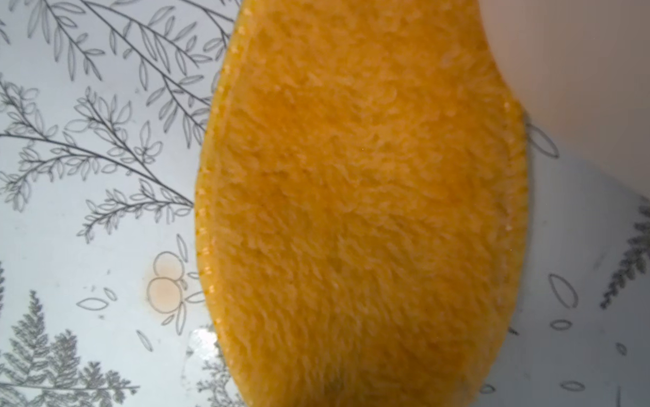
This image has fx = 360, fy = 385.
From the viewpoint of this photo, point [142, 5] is 0.103 m away.
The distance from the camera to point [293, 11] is 0.092 m.
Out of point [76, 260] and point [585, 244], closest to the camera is point [585, 244].
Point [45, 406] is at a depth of 0.107 m.
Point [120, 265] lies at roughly 0.103 m from the camera.
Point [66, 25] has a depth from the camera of 0.107 m.
